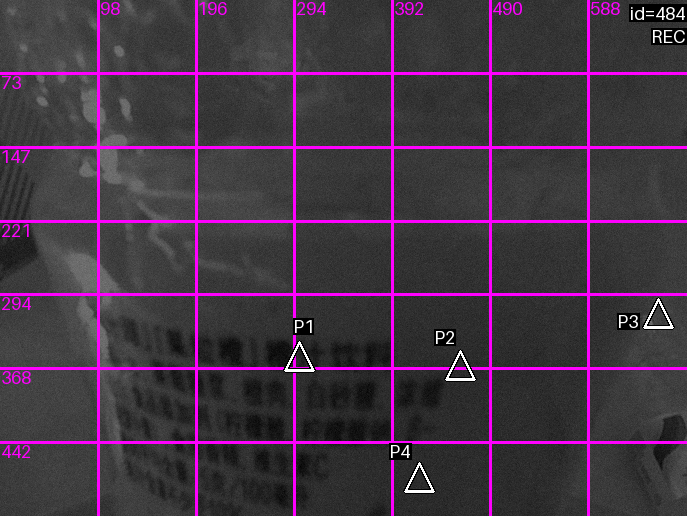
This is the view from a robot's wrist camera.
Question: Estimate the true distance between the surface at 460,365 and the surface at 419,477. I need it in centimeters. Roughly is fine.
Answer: 1 cm

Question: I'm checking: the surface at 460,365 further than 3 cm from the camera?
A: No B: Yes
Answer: B: Yes

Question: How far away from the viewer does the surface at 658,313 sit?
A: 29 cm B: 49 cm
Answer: B: 49 cm

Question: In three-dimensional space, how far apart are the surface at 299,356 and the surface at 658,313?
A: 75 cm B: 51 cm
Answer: B: 51 cm

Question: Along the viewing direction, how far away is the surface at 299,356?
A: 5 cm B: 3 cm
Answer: A: 5 cm

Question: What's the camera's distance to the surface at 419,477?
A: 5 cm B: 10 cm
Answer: A: 5 cm

